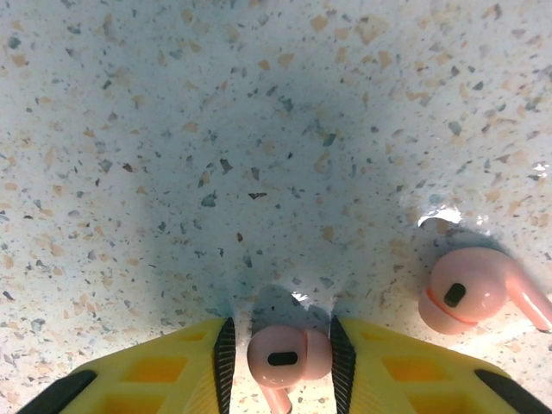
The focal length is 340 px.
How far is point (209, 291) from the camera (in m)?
0.091
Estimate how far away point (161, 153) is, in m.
0.079
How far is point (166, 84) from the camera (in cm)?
7.3
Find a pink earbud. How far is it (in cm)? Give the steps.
Pixel: (474, 279)
Edge pixels: (483, 248), (485, 318)
Size in pixels = sqrt((485 - 483)**2 + (318 - 248)**2) = 70 px
Physical size ~ 1.5 cm
Distance = focal length * physical size / size in pixels = 340 * 1.5 / 70 = 7.3 cm
